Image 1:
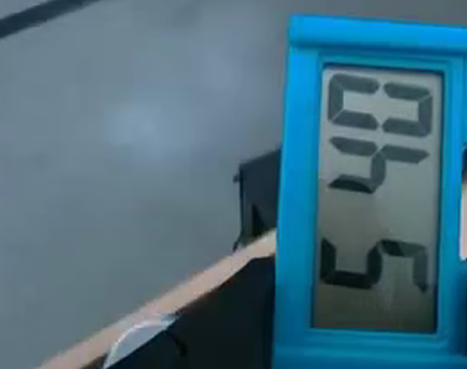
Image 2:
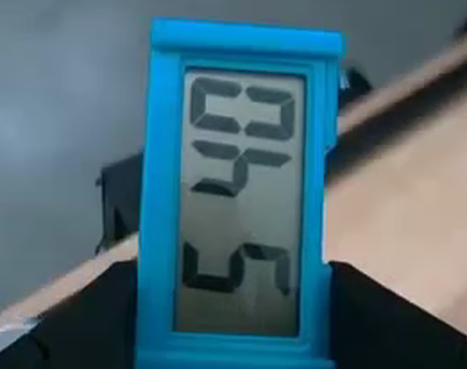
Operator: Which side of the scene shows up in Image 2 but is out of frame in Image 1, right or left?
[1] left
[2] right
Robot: [2] right
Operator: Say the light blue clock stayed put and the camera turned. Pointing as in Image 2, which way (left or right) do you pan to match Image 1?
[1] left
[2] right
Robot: [1] left
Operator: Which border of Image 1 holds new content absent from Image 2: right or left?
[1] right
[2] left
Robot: [2] left
